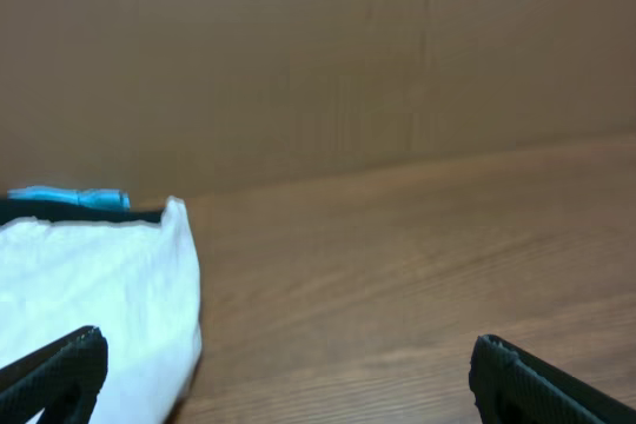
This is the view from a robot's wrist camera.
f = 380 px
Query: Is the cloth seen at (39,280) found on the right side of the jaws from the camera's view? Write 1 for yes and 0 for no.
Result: 0
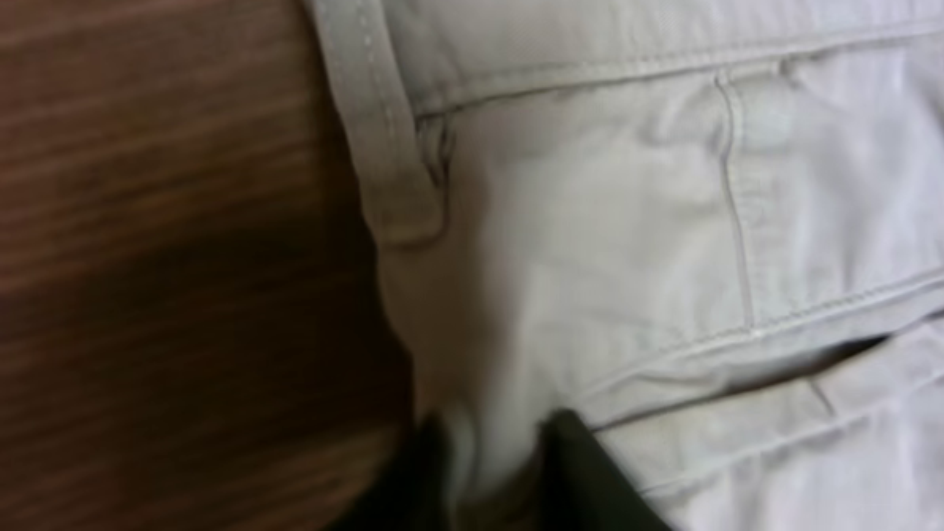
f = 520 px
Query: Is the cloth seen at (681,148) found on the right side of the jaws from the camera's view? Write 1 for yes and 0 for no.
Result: 1
